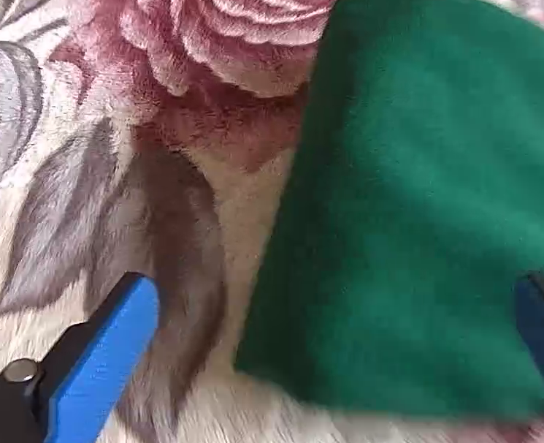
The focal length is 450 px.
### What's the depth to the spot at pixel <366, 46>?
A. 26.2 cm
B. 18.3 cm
A.

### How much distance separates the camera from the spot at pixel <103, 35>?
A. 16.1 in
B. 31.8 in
A.

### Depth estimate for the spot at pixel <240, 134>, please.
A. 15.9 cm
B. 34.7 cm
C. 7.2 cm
B.

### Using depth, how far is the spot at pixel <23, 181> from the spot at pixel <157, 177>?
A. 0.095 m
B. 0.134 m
B.

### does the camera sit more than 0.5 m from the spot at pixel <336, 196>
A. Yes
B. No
B.

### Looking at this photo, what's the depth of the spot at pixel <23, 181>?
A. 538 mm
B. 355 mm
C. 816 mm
B.

